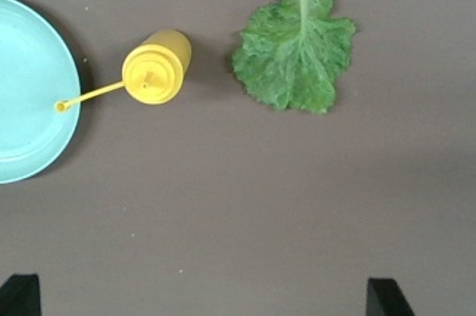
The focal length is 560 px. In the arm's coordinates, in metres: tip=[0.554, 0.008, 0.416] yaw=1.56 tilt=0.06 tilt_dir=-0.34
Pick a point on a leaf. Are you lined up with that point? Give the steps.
Leaf: at (291, 56)
Going straight down, the gripper lands at: (239, 76)
Offset right in the picture ≈ 0.052 m
Offset up in the picture ≈ 0.023 m
Picture right, in the arm's axes = (cos(yaw), sin(yaw)) = (cos(1.56), sin(1.56)) = (0.011, 1.000)
Picture up, in the arm's axes = (-sin(yaw), cos(yaw)) = (-1.000, 0.011)
Move = offset right × picture right + offset up × picture up = 0.052 × (0.011, 1.000) + 0.023 × (-1.000, 0.011) = (-0.022, 0.052) m
New position = tip + move = (0.554, 0.008) + (-0.022, 0.052) = (0.532, 0.060) m
Distance to move = √((-0.022)² + 0.052²) = 0.056 m
Lined up (within 0.02 m)? 0.056 ≥ 0.02, so no
